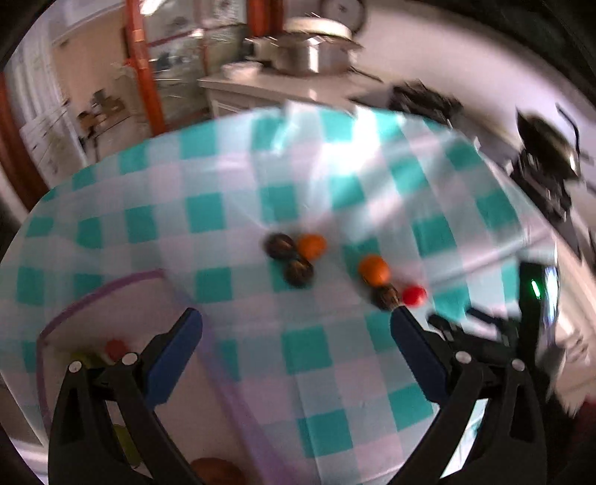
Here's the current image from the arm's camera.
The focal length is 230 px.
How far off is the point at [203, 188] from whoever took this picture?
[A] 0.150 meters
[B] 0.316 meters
[B] 0.316 meters
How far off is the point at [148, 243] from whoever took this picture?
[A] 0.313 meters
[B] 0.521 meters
[A] 0.313 meters
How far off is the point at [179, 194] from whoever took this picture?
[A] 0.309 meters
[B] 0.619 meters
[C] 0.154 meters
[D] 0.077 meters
[A] 0.309 meters
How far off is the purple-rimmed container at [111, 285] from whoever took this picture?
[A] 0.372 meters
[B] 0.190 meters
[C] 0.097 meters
[B] 0.190 meters
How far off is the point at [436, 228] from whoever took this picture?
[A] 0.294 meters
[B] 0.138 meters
[A] 0.294 meters
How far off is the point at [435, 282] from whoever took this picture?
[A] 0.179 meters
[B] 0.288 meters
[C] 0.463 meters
[B] 0.288 meters
